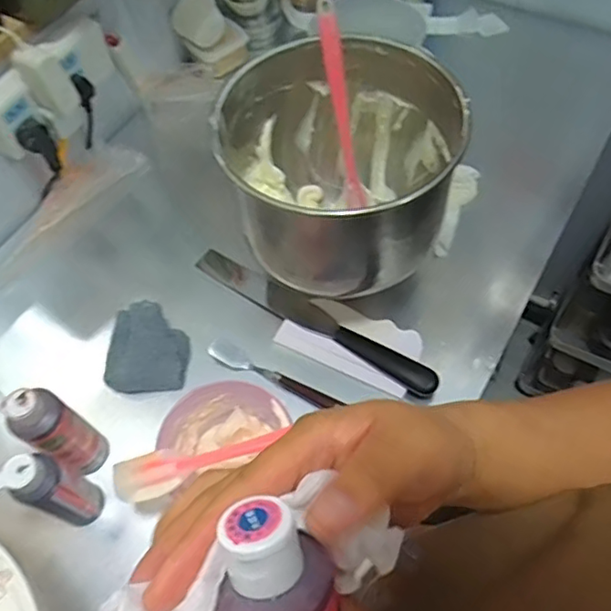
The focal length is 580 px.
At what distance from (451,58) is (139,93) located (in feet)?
1.78

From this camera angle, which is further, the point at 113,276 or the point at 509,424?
the point at 113,276

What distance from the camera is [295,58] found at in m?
0.60

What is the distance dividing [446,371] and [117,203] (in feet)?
3.65

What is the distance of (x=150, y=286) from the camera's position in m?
0.92

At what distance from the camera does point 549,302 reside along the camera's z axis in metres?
1.44

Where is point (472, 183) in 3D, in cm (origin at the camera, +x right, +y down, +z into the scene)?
(21.2, -15.4, 73.5)

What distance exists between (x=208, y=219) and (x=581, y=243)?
2.706 feet

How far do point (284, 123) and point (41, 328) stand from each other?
41.0 centimetres

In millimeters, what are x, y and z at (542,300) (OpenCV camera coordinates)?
(588, -12, 1444)

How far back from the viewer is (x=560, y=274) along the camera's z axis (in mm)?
1374

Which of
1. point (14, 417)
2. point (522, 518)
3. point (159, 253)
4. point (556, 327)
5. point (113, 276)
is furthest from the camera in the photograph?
point (556, 327)

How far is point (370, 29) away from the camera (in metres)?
0.81

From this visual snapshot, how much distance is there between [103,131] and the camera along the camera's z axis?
78.8 centimetres

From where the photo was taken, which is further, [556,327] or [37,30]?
[556,327]

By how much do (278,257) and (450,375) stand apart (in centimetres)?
120.2

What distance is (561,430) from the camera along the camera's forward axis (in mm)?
306

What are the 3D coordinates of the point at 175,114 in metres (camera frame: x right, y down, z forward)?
(-0.196, -0.288, 0.876)

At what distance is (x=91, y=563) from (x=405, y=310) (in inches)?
46.96

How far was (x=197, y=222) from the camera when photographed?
101.2cm

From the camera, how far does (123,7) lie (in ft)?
2.54

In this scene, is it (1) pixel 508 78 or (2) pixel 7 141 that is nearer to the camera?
(2) pixel 7 141

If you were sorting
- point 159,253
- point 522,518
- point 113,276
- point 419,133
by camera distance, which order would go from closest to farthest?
point 522,518, point 419,133, point 113,276, point 159,253
